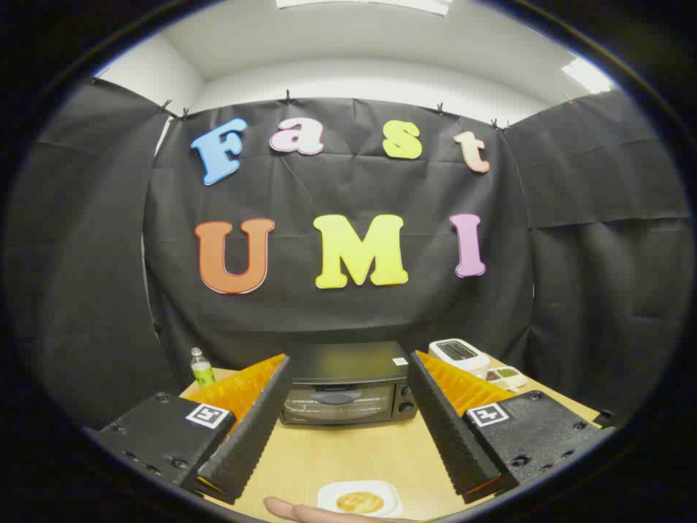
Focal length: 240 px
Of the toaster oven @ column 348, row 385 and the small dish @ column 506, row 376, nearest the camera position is the toaster oven.
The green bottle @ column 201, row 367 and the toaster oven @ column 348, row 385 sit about 39.9 centimeters from each other.
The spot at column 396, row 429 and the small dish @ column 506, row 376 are 41.6 centimeters apart.
